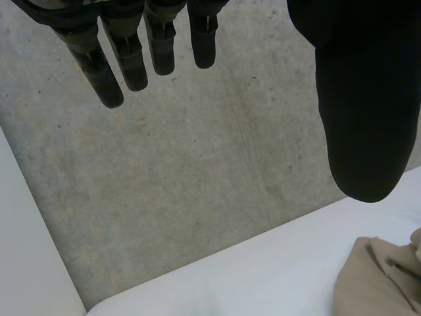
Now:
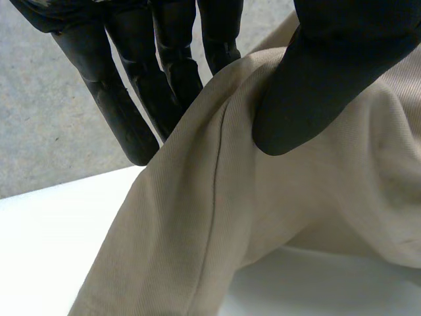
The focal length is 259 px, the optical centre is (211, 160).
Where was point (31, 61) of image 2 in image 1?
[176, 170]
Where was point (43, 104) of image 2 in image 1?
[185, 199]
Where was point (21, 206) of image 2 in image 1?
[182, 282]
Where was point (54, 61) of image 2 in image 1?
[190, 166]
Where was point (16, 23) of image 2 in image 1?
[165, 147]
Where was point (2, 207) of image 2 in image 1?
[170, 283]
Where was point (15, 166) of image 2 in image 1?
[172, 248]
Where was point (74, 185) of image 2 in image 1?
[214, 260]
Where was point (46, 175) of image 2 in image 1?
[192, 252]
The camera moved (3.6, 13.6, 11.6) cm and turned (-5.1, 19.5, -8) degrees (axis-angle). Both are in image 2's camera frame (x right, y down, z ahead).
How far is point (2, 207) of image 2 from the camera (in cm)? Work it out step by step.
Match in image 1: (170, 283)
Lens distortion: small
Corrected for the turn = (170, 283) rotated by (5.1, -19.5, 8) degrees = (57, 256)
Parallax in x = 57 − 2 = 55 px
Pixels from centre = 57 − 211 = -154 px
Depth = (focal length × move right − pixels from centre × move ahead) ÷ parallax = (259 × 3.6 − (-154) × 11.6) ÷ 55 = (932.4 − (-1786.4)) ÷ 55 = 2718.8 ÷ 55 = 49.4 cm
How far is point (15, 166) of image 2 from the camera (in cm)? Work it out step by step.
Match in image 1: (172, 248)
Lens distortion: small
Corrected for the turn = (172, 248) rotated by (5.1, -19.5, 8) degrees = (63, 219)
Parallax in y = 219 − 166 = 53 px
Pixels from centre = 219 − 160 = 59 px
Depth = (focal length × move down − pixels from centre × move ahead) ÷ parallax = (259 × 13.6 − 59 × 11.6) ÷ 53 = (3522.4 − 684.4) ÷ 53 = 2838 ÷ 53 = 53.5 cm
